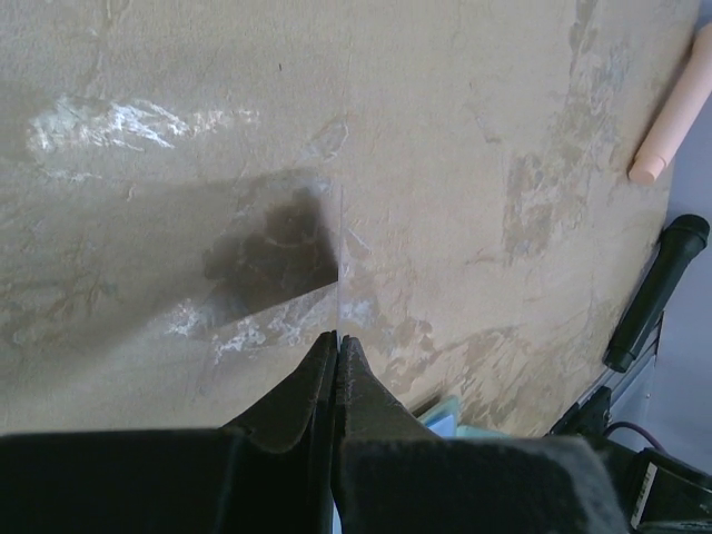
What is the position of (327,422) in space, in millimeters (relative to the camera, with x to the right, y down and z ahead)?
(-6, 27, 78)

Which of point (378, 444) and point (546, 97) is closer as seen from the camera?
point (378, 444)

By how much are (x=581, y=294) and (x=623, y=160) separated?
0.459 ft

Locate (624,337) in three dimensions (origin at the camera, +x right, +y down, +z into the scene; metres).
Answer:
(0.312, 0.080, 0.513)

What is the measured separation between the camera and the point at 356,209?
0.703ft

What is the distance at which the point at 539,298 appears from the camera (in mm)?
369

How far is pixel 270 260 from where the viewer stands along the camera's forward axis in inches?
7.43

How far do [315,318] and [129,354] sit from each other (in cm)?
8.3

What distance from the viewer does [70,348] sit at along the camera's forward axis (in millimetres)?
145

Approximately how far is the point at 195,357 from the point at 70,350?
0.144ft

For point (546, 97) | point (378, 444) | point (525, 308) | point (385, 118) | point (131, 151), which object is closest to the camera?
point (378, 444)

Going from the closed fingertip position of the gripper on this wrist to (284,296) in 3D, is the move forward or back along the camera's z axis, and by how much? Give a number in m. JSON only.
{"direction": "forward", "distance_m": 0.049}

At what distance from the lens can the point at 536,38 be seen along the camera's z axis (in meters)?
0.28

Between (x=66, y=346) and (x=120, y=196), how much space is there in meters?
0.05

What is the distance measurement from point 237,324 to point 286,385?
95mm

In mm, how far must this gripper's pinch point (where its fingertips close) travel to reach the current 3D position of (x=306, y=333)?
65

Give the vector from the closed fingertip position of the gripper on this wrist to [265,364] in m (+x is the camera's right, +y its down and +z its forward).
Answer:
(-0.037, 0.019, 0.050)

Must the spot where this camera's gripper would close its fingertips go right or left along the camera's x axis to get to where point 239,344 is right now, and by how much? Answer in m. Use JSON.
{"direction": "left", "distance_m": 0.045}

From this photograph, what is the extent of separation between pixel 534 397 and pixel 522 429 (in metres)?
0.03

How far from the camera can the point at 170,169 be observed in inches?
6.06

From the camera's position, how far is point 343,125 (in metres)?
0.20

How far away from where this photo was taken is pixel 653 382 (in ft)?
2.24

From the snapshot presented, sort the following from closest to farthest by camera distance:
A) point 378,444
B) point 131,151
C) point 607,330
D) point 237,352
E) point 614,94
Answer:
point 378,444, point 131,151, point 237,352, point 614,94, point 607,330

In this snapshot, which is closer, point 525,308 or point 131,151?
point 131,151

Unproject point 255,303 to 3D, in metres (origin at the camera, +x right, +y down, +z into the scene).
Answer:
(-0.047, 0.014, 0.188)

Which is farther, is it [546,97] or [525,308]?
[525,308]

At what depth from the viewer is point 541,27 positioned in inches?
11.28
